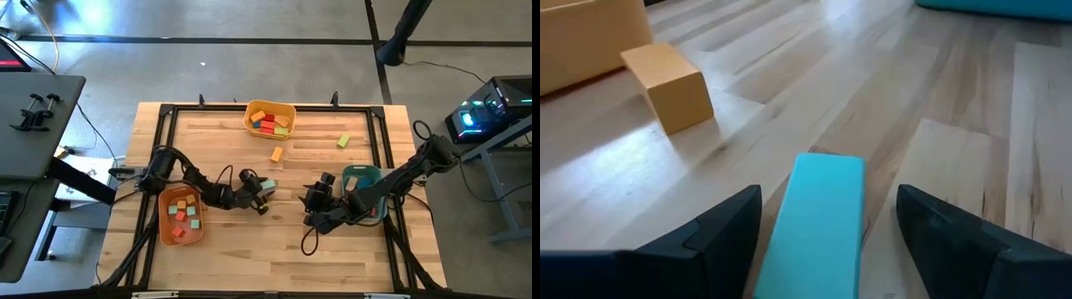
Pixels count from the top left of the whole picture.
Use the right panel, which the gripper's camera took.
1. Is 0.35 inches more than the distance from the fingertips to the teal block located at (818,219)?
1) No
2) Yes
1)
